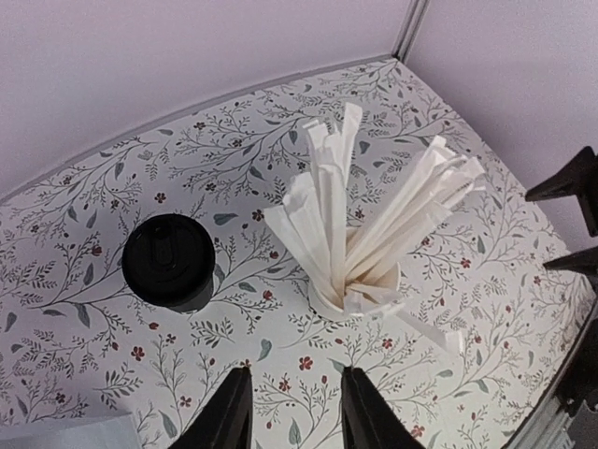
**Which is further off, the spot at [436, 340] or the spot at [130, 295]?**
the spot at [130, 295]

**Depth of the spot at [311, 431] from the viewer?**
30.4cm

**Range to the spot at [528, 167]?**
54.8cm

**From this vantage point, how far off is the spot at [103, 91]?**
39.7cm

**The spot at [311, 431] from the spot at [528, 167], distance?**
63.8cm

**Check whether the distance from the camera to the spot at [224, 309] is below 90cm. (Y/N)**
Y

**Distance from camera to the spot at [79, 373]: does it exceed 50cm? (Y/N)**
N

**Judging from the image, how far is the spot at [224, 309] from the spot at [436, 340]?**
25.4cm

